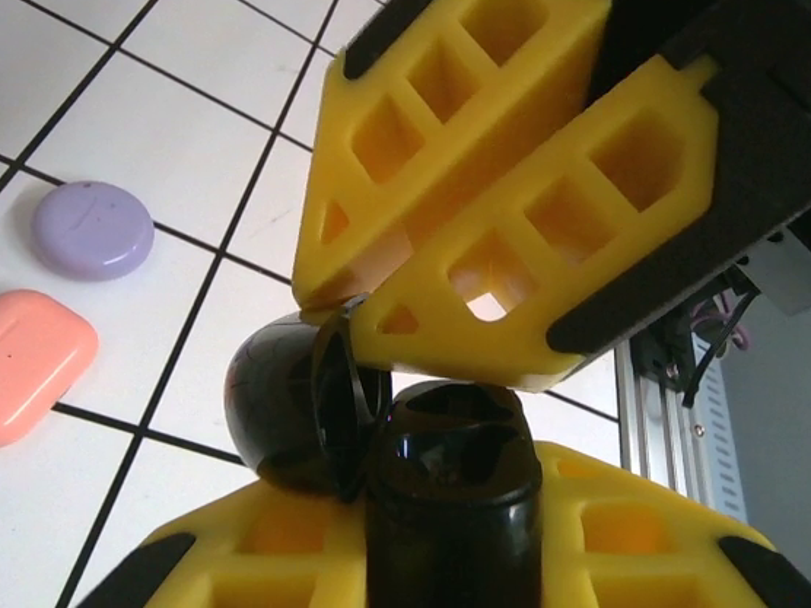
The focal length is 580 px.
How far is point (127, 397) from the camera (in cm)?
25.3
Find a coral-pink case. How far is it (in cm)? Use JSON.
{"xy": [28, 365], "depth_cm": 22.1}
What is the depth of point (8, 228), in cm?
25.7
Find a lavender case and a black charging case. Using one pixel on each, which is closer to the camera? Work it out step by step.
Lavender case: at (94, 231), depth ≈ 25.9 cm
Black charging case: at (448, 468), depth ≈ 7.6 cm
Compare the depths: 7.6 < 25.9
Closer to the camera: black charging case
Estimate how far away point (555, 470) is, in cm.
7.8
